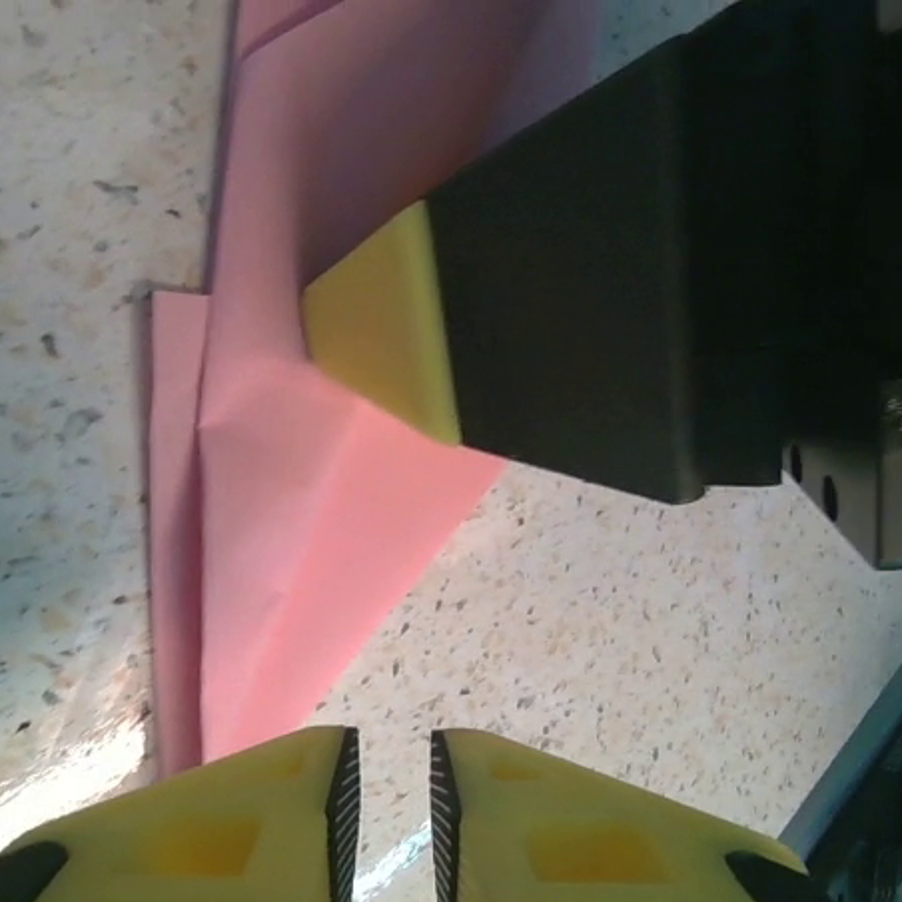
**Question:** fingertips to the sheet at x=316, y=497 under 9.5 cm? Return JSON.
**Answer:** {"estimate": true}

